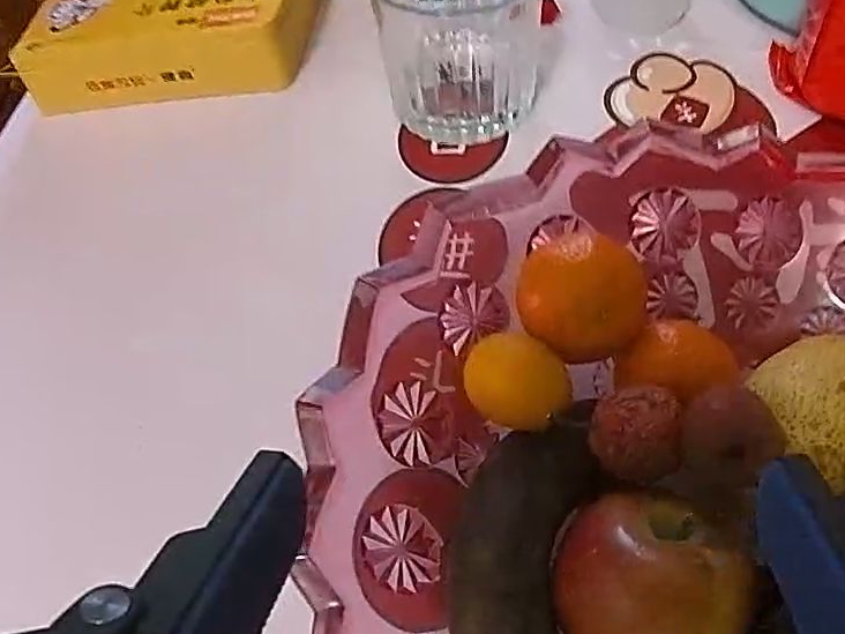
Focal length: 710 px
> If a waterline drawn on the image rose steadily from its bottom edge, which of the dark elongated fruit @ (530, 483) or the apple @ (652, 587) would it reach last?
The dark elongated fruit
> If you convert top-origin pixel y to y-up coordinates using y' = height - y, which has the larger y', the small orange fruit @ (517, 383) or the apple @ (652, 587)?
The small orange fruit
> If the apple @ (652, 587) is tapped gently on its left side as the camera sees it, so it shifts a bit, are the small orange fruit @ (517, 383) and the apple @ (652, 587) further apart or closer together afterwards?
Further apart
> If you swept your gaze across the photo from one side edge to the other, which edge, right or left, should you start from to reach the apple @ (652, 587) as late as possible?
Left
